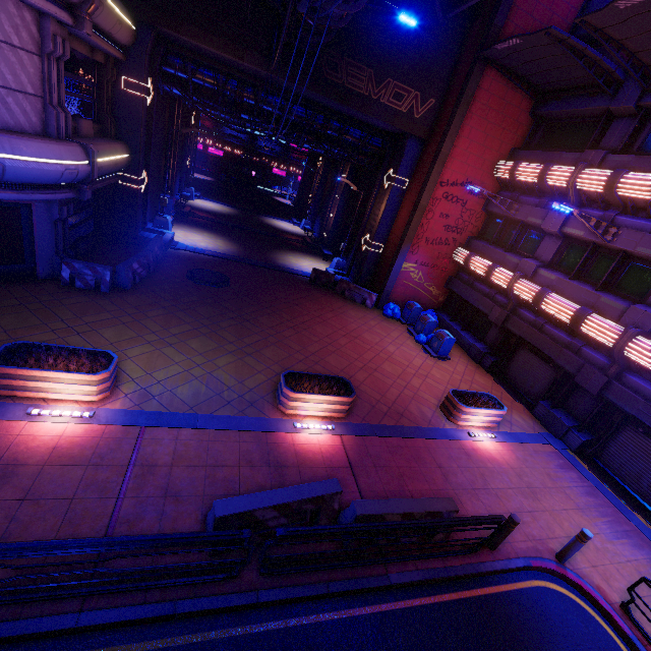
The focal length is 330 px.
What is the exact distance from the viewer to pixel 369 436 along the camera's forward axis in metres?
9.52

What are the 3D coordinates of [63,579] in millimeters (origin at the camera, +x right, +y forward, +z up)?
(-3873, 4812, -3752)

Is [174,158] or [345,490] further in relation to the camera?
[174,158]

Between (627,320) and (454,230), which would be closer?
(627,320)

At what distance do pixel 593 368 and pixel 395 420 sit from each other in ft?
25.2

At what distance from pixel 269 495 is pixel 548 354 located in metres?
12.9

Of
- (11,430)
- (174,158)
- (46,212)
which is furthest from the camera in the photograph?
(174,158)

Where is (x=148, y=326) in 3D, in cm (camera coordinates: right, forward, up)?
(-600, 1101, -2)

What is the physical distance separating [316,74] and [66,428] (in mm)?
16684

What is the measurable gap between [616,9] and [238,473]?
52.1 ft

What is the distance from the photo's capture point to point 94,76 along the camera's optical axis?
13.0m

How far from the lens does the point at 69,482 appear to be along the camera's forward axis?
19.7 feet

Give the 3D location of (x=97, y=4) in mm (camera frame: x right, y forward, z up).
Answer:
(-6500, 9266, 9135)

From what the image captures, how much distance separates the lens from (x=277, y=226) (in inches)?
1267

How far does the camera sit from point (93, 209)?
15.0m

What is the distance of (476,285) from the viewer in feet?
59.5

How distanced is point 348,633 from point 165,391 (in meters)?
6.60

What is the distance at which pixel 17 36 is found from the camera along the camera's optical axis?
27.4 ft

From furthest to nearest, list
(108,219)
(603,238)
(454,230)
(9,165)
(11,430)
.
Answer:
1. (454,230)
2. (108,219)
3. (603,238)
4. (9,165)
5. (11,430)

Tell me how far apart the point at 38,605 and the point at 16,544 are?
129cm

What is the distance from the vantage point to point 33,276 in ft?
37.3

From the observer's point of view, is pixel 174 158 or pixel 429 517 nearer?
pixel 429 517

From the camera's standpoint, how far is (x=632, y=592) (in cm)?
757
